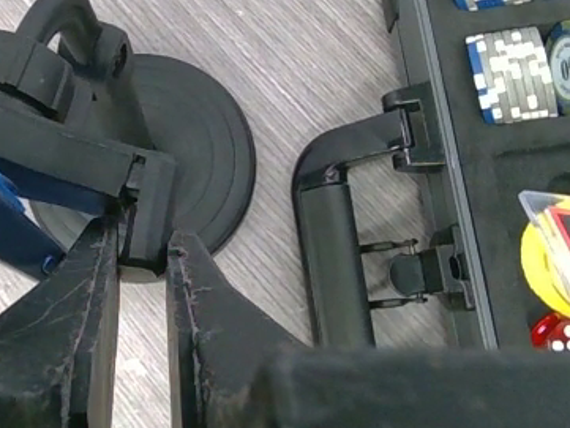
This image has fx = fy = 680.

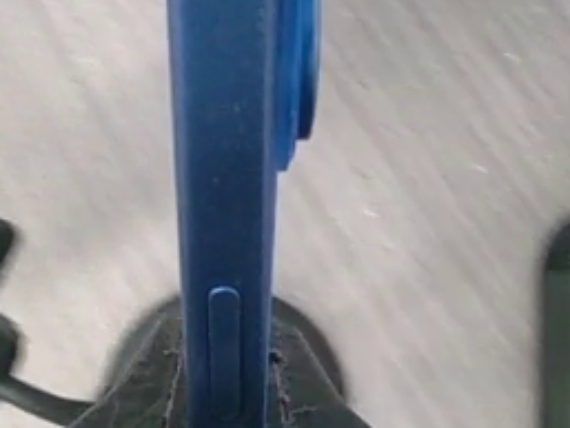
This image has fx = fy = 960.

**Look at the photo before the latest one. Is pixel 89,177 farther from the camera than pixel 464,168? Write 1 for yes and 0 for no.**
0

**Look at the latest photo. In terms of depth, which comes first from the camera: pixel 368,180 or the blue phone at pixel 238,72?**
The blue phone at pixel 238,72 is closer to the camera.

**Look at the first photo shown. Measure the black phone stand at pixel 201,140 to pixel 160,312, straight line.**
Around 84 mm.

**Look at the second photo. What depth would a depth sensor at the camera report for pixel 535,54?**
Roughly 444 mm from the viewpoint.

